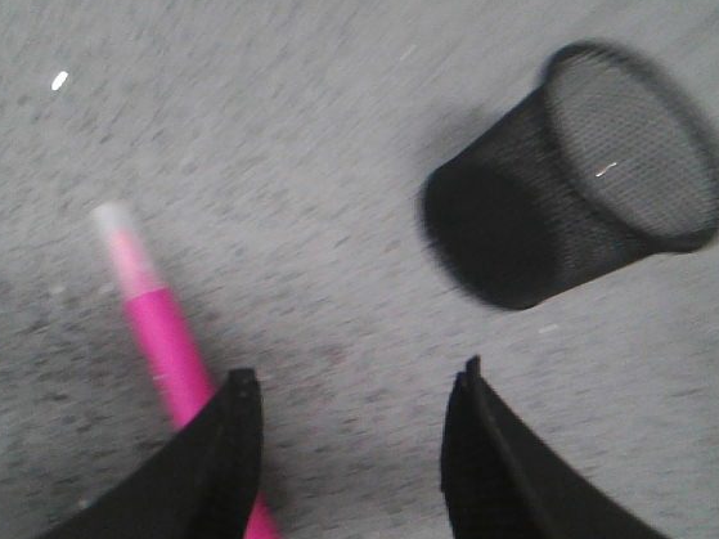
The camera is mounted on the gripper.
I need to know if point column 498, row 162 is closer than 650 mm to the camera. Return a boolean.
True

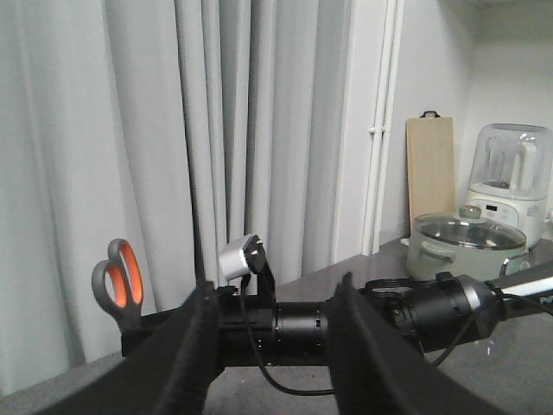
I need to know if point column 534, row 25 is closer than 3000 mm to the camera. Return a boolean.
True

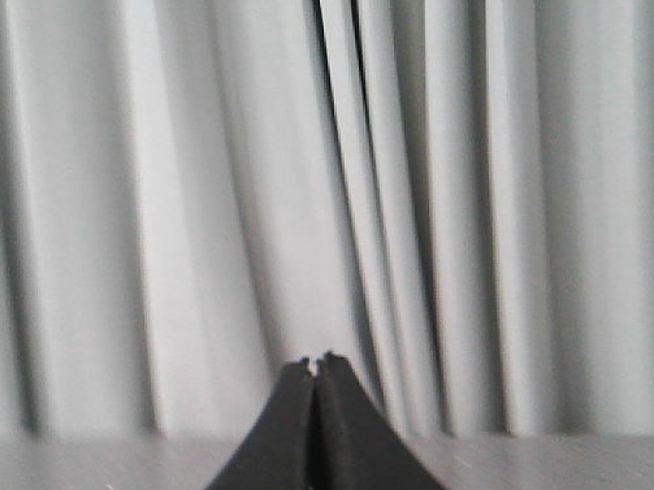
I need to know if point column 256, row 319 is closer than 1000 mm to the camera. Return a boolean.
True

